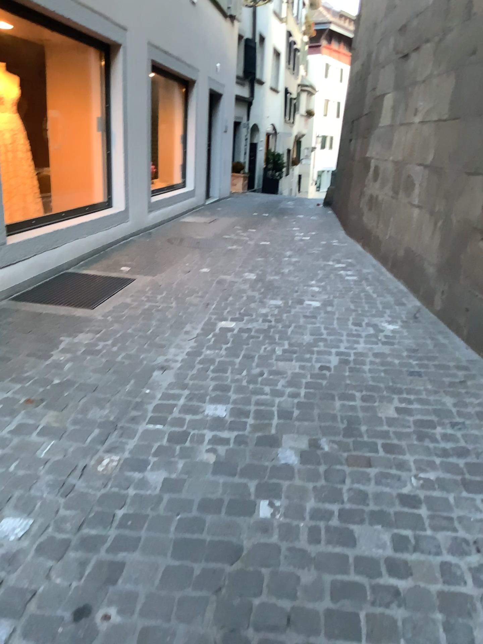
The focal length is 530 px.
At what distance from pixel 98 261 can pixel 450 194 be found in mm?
3066

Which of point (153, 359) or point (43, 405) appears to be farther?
point (153, 359)

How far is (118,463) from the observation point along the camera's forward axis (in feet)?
6.72

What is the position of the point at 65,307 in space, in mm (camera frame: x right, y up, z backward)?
(-1202, 55, -3672)

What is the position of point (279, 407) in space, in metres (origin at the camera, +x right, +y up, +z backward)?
(0.18, -0.43, -2.47)

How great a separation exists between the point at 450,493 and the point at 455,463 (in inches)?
8.1

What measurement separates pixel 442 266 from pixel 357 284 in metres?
0.78

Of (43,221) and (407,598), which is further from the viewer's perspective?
(43,221)

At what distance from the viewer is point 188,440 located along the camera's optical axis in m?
2.21

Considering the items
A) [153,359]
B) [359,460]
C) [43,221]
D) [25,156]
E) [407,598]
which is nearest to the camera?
[407,598]

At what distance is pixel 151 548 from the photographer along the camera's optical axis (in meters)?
1.63

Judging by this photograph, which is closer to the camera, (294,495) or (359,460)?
(294,495)

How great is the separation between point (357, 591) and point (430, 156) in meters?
3.74

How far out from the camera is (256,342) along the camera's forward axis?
10.5ft

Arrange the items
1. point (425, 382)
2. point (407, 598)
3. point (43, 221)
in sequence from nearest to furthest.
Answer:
point (407, 598), point (425, 382), point (43, 221)

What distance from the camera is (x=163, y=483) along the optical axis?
1941 millimetres

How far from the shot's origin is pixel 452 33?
159 inches

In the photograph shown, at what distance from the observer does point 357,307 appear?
12.8 feet

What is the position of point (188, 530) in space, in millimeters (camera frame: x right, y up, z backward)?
(-165, -688, -1705)

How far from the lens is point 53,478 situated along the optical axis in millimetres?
1941

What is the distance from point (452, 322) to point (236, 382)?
1739 millimetres

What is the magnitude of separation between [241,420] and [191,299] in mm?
1760

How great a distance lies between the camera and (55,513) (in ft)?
5.81
